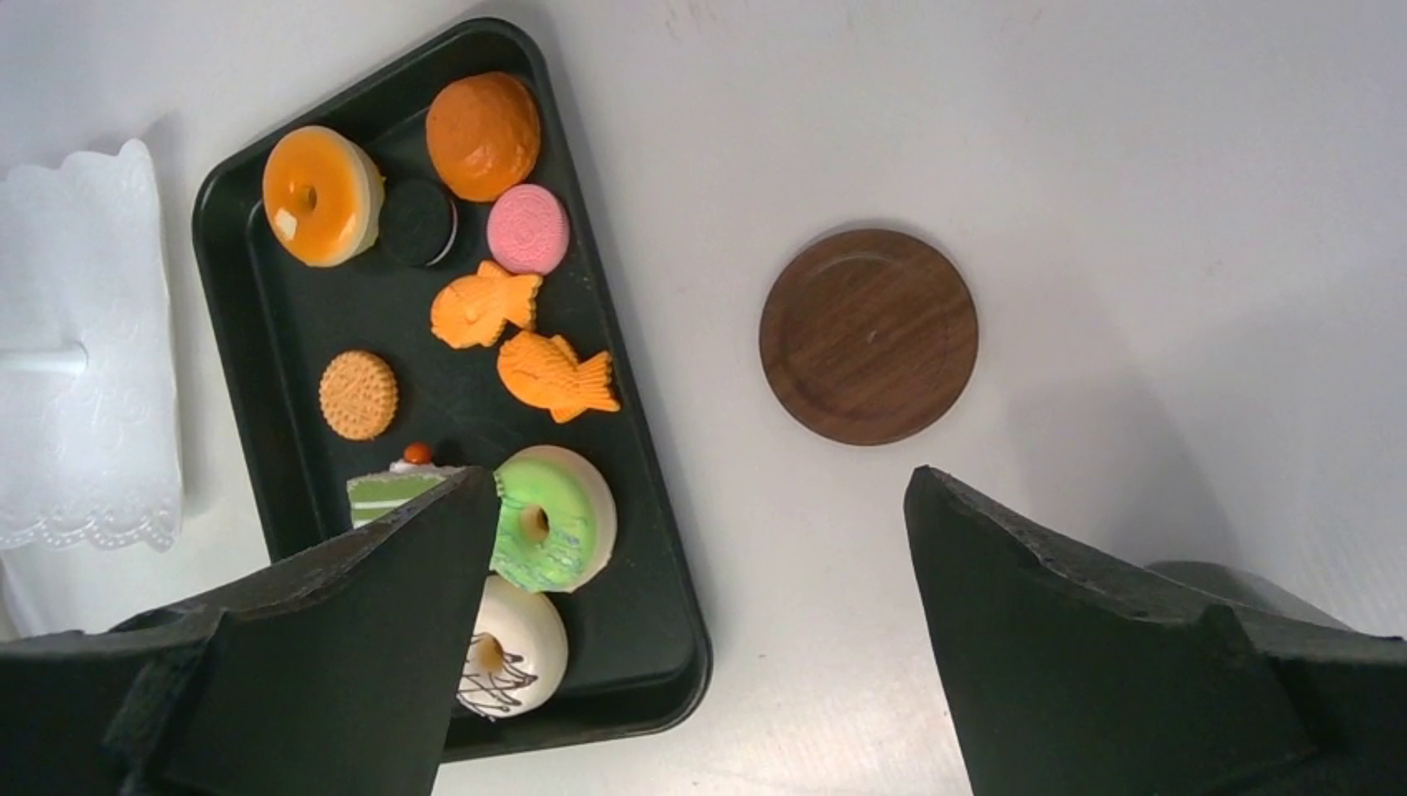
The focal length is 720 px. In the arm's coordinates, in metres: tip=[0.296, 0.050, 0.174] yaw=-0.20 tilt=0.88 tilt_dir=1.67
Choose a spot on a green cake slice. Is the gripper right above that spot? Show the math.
Green cake slice: pixel (384, 490)
Spot straight below the gripper: (834, 416)
Offset right in the picture ≈ -0.221 m
Offset up in the picture ≈ -0.043 m
Picture right, in the arm's axes = (cos(yaw), sin(yaw)) = (cos(-0.20), sin(-0.20)) = (0.980, -0.199)
Picture up, in the arm's axes = (-sin(yaw), cos(yaw)) = (0.199, 0.980)
Move = offset right × picture right + offset up × picture up = -0.221 × (0.980, -0.199) + (-0.043) × (0.199, 0.980) = (-0.225, 0.002) m
Goal = tip + move = (0.296, 0.050) + (-0.225, 0.002) = (0.071, 0.052) m
Distance to move = √((-0.225)² + 0.002²) = 0.225 m
Lined up (within 0.02 m)? 0.225 ≥ 0.02, so no
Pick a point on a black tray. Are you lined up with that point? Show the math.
Black tray: pixel (296, 314)
Spot straight below the gripper: (834, 416)
Offset right in the picture ≈ -0.312 m
Offset up in the picture ≈ 0.048 m
Picture right, in the arm's axes = (cos(yaw), sin(yaw)) = (cos(-0.20), sin(-0.20)) = (0.980, -0.199)
Picture up, in the arm's axes = (-sin(yaw), cos(yaw)) = (0.199, 0.980)
Move = offset right × picture right + offset up × picture up = -0.312 × (0.980, -0.199) + 0.048 × (0.199, 0.980) = (-0.296, 0.109) m
Goal = tip + move = (0.296, 0.050) + (-0.296, 0.109) = (0.000, 0.159) m
Distance to move = √((-0.296)² + 0.109²) = 0.315 m
Lined up (within 0.02 m)? 0.315 ≥ 0.02, so no
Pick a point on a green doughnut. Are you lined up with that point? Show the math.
Green doughnut: pixel (555, 514)
Spot straight below the gripper: (834, 416)
Offset right in the picture ≈ -0.122 m
Offset up in the picture ≈ -0.047 m
Picture right, in the arm's axes = (cos(yaw), sin(yaw)) = (cos(-0.20), sin(-0.20)) = (0.980, -0.199)
Picture up, in the arm's axes = (-sin(yaw), cos(yaw)) = (0.199, 0.980)
Move = offset right × picture right + offset up × picture up = -0.122 × (0.980, -0.199) + (-0.047) × (0.199, 0.980) = (-0.129, -0.022) m
Goal = tip + move = (0.296, 0.050) + (-0.129, -0.022) = (0.167, 0.028) m
Distance to move = √((-0.129)² + (-0.022)²) = 0.131 m
Lined up (within 0.02 m)? 0.131 ≥ 0.02, so no
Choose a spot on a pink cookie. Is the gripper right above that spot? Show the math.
Pink cookie: pixel (530, 236)
Spot straight below the gripper: (834, 416)
Offset right in the picture ≈ -0.150 m
Offset up in the picture ≈ 0.083 m
Picture right, in the arm's axes = (cos(yaw), sin(yaw)) = (cos(-0.20), sin(-0.20)) = (0.980, -0.199)
Picture up, in the arm's axes = (-sin(yaw), cos(yaw)) = (0.199, 0.980)
Move = offset right × picture right + offset up × picture up = -0.150 × (0.980, -0.199) + 0.083 × (0.199, 0.980) = (-0.130, 0.111) m
Goal = tip + move = (0.296, 0.050) + (-0.130, 0.111) = (0.166, 0.161) m
Distance to move = √((-0.130)² + 0.111²) = 0.171 m
Lined up (within 0.02 m)? 0.171 ≥ 0.02, so no
